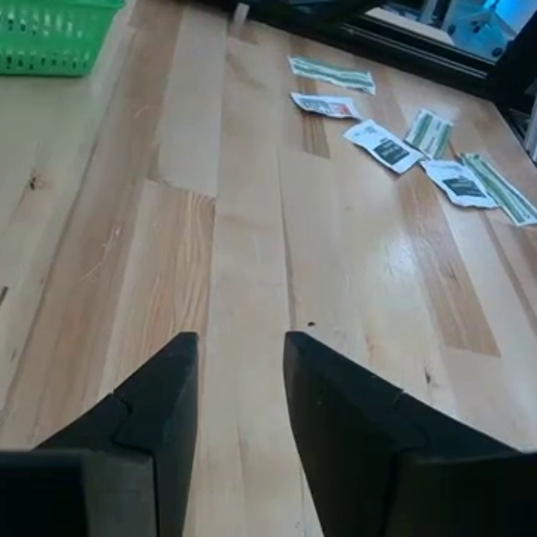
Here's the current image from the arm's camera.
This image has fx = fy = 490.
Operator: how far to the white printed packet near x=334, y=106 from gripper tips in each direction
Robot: 107 mm right, 48 mm up and 354 mm forward
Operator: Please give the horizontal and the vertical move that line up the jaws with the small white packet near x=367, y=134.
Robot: 130 mm right and 26 mm up
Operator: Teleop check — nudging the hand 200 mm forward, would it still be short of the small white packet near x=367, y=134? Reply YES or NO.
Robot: YES
